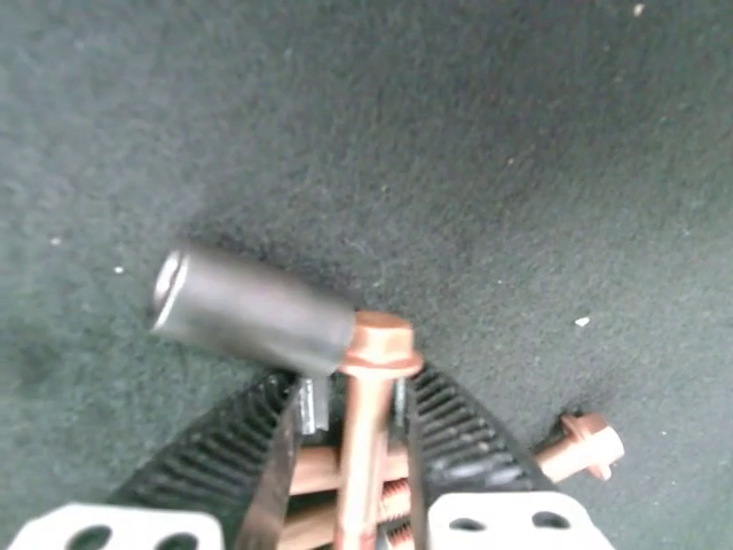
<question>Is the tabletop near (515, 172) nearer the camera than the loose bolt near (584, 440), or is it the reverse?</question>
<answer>the tabletop</answer>
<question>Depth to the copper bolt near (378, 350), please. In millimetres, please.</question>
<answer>It's 108 millimetres away.</answer>
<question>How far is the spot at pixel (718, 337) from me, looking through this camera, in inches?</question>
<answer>Maybe 7.1 inches.</answer>
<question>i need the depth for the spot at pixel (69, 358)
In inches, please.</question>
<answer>4.1 inches from the camera.</answer>
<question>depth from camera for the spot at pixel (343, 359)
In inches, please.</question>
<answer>Its depth is about 4.4 inches.</answer>
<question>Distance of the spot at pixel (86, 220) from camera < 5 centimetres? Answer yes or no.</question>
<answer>No.</answer>
